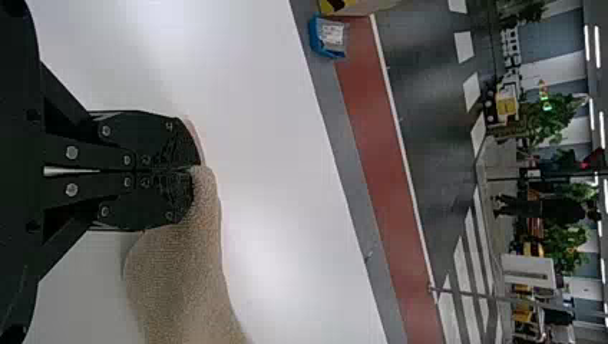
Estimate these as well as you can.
Is the camera closer to the towel @ 190,285 than to the surface at 263,290?
[A] No
[B] Yes
Answer: [B] Yes
need distance the surface at 385,189 to the towel @ 190,285
[A] 367 inches
[B] 152 inches
[C] 236 inches
[D] 98 inches
Answer: [D] 98 inches
State how much farther from the camera the surface at 557,80 is than the surface at 178,86.
[A] 447 inches
[B] 952 inches
Answer: [A] 447 inches
From this vantage point, how far off is the surface at 151,261?
[A] 6 inches
[B] 11 inches
[C] 21 inches
Answer: [B] 11 inches
Tell me the distance between the camera and the surface at 386,145.
[A] 109 inches
[B] 72 inches
Answer: [A] 109 inches
The surface at 309,95 and the surface at 385,189: which of them is farther from the lens?
[A] the surface at 385,189
[B] the surface at 309,95
Answer: [A] the surface at 385,189
Say how far the surface at 178,86 is from the surface at 263,290.
[A] 3 inches
[B] 6 inches
[C] 11 inches
Answer: [C] 11 inches
